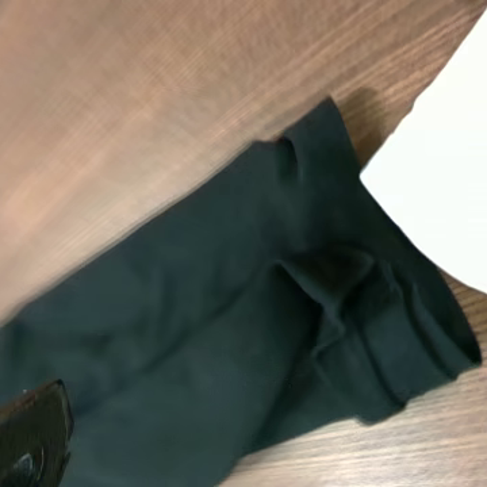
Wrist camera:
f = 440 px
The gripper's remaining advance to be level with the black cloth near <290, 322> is 9.2 centimetres.
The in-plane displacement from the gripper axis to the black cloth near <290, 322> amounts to 0.1 centimetres left and 4.3 centimetres down.
